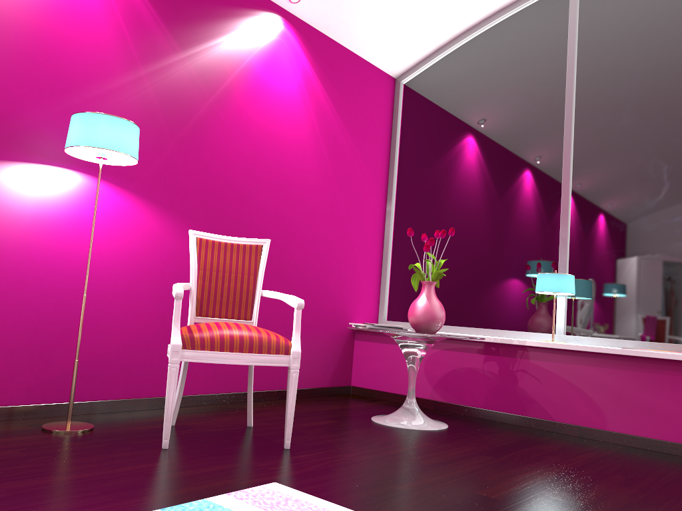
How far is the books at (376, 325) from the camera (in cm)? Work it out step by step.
Edges: (349, 324), (403, 326)
Actual size: about 30.4 cm
Size in the image = sqrt((403 - 349)^2 + (326 - 324)^2) = 54 px
Focal length: about 590 px
Depth = focal length * actual size / size in the image = 590 * 30.4 / 54 = 332.1 cm
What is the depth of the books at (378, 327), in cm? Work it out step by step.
Edges: (351, 326), (403, 327)
Actual size: about 28.7 cm
Size in the image = sqrt((403 - 351)^2 + (327 - 326)^2) = 52 px
Depth = focal length * actual size / size in the image = 590 * 28.7 / 52 = 325.6 cm
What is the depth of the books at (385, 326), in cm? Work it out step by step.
Edges: (364, 324), (411, 329)
Actual size: about 26.7 cm
Size in the image = sqrt((411 - 364)^2 + (329 - 324)^2) = 47 px
Depth = focal length * actual size / size in the image = 590 * 26.7 / 47 = 335.2 cm
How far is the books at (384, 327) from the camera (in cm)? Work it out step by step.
Edges: (356, 327), (403, 329)
Actual size: about 26.2 cm
Size in the image = sqrt((403 - 356)^2 + (329 - 327)^2) = 47 px
Depth = focal length * actual size / size in the image = 590 * 26.2 / 47 = 328.9 cm
